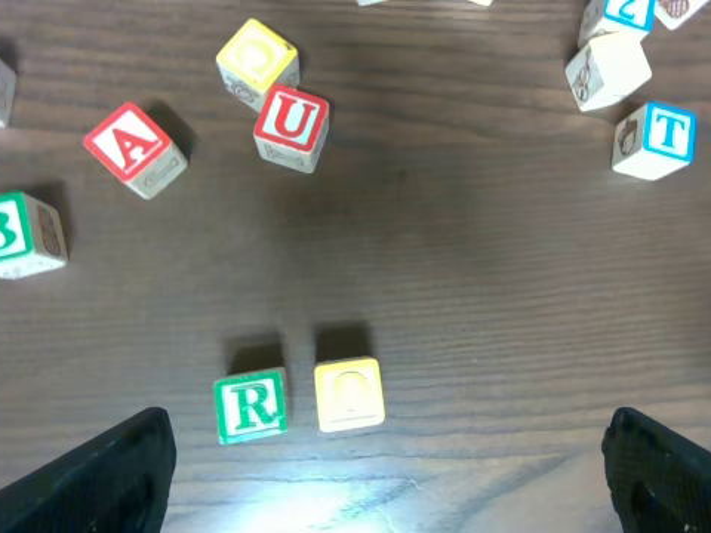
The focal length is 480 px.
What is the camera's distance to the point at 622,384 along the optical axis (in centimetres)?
26.3

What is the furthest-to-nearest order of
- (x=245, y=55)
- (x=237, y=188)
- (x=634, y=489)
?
(x=237, y=188), (x=245, y=55), (x=634, y=489)

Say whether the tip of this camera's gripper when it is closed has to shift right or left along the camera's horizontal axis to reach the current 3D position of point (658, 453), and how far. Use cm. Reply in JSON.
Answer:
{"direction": "right", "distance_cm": 4.6}

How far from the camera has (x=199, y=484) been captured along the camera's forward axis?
24.0 centimetres

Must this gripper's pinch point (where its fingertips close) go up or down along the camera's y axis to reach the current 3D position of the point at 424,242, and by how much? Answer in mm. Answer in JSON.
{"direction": "up", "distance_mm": 47}

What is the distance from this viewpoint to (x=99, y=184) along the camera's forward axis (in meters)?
0.258

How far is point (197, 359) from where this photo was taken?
24.9cm

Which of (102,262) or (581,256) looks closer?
(102,262)

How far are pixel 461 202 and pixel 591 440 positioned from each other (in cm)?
15.1

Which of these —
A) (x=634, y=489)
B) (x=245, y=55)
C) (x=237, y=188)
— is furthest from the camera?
(x=237, y=188)

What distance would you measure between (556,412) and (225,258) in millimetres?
197

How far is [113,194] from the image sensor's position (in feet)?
0.845

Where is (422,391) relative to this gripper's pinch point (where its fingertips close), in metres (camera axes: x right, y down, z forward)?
(0.031, 0.033, 0.159)

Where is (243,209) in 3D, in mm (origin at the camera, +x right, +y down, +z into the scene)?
(-59, -30, 261)

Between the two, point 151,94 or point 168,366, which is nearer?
point 168,366

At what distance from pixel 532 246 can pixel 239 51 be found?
18.8 cm

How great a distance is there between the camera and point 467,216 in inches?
10.66

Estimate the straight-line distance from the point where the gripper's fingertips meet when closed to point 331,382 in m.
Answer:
0.129

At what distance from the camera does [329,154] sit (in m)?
0.270

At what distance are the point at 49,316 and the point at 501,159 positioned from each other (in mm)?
255

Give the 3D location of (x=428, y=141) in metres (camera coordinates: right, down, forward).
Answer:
(0.043, -0.072, 0.276)

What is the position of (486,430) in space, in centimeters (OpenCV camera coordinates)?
(7.0, 8.8, 25.4)

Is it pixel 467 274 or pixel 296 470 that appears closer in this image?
pixel 296 470

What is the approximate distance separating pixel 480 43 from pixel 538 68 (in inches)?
1.54

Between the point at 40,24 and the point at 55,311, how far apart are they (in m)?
0.156

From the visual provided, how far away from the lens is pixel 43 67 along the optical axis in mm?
265

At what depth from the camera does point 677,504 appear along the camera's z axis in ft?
0.242
